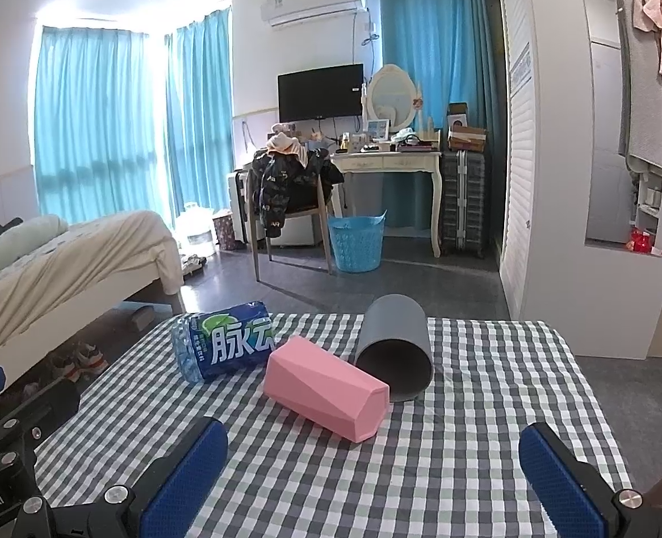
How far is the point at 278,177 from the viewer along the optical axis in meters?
1.748

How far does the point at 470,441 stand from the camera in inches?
9.62

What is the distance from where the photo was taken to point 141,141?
3100 millimetres

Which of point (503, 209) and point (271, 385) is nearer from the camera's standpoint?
point (271, 385)

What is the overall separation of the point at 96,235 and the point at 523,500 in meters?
1.671

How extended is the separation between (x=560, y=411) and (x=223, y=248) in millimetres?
2985

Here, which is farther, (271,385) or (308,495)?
(271,385)

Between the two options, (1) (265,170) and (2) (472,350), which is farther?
(1) (265,170)

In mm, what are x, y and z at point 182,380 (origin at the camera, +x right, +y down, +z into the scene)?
(-175, 122, 365)

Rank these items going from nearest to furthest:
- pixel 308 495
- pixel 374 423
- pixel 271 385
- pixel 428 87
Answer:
pixel 308 495 < pixel 374 423 < pixel 271 385 < pixel 428 87

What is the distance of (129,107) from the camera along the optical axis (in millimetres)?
2867

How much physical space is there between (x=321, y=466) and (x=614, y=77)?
1.318 meters

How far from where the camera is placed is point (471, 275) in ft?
6.420

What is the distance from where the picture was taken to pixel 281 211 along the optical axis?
1.828 meters

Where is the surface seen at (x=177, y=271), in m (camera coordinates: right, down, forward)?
(-0.797, -0.010, 1.699)

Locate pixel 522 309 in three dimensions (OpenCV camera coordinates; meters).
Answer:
(0.683, 0.129, 1.117)

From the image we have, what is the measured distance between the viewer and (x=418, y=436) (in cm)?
26.1

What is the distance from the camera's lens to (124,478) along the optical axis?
0.752ft

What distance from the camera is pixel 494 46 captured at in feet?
6.458

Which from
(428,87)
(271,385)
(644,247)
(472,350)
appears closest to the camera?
(271,385)

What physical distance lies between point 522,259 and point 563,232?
0.736 ft

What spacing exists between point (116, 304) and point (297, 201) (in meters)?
1.082

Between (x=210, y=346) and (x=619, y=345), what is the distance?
1413 mm
